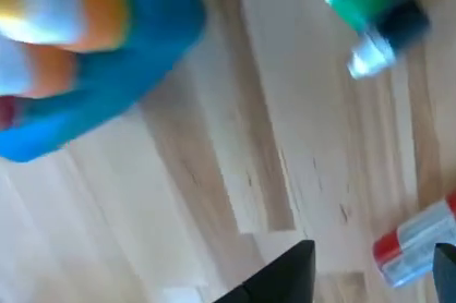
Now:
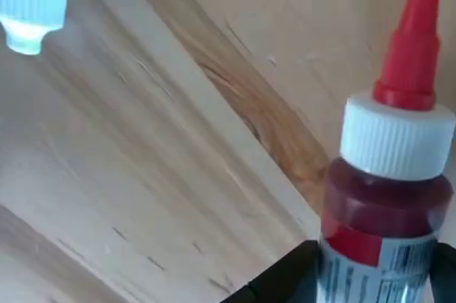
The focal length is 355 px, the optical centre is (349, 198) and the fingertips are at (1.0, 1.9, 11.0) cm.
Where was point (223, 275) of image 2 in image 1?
[348, 204]
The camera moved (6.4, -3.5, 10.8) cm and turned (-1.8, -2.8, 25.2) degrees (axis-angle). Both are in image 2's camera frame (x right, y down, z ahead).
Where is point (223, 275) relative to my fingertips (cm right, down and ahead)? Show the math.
Same point in image 1: (348, 204)
Lens distortion: small
Corrected for the turn = (348, 204) rotated by (1.8, 2.8, -25.2) degrees = (365, 189)
Parallax in x = 365 - 223 = 142 px
Pixels from centre = 365 - 349 = 16 px
Depth = (focal length * move right - pixels from centre * move ahead) / parallax = (355 * 6.4 - 16 * 10.8) / 142 = (2272 - 172.8) / 142 = 2099.2 / 142 = 14.8 cm
Right of the camera = (x - centre x) * depth / focal length = (223 - 349) * 14.8 / 355 = -5.3 cm
Down from the camera = (y - centre y) * depth / focal length = (275 - 198) * 14.8 / 355 = 3.2 cm
Offset = (right, down, depth) - fingertips = (-5.3, 3.2, 14.8) - (1.0, 1.9, 11.0) = (-6.3, 1.3, 3.8) cm
Between the fingers? no
